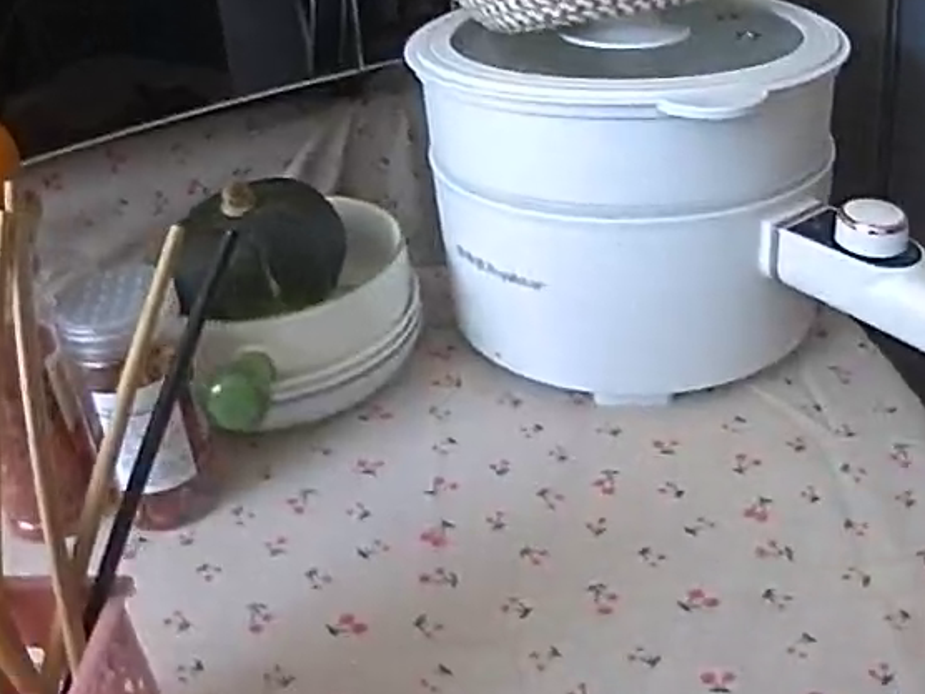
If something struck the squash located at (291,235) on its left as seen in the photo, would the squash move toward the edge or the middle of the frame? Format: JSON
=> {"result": "the middle"}
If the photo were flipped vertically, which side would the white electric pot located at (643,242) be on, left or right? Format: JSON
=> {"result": "right"}
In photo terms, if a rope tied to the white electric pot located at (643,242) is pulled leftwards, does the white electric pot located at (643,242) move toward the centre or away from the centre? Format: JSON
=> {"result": "toward the centre"}
